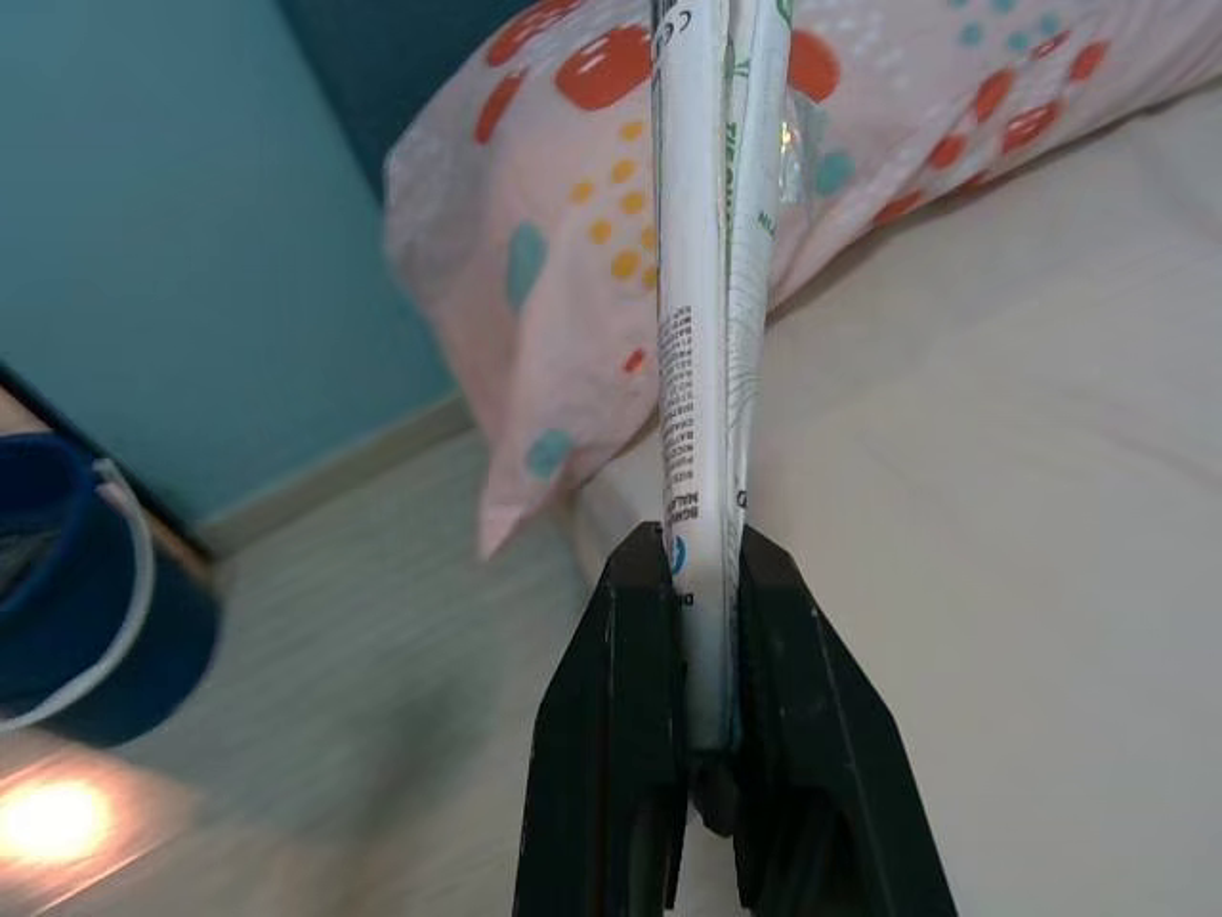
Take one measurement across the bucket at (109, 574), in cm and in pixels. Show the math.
True size ≈ 33.6 cm
Endpoints: (109, 463), (109, 744)
Size in pixels = 744 - 463 = 281 px
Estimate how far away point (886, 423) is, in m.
0.416
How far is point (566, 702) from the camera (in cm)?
7.2
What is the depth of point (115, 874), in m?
0.840
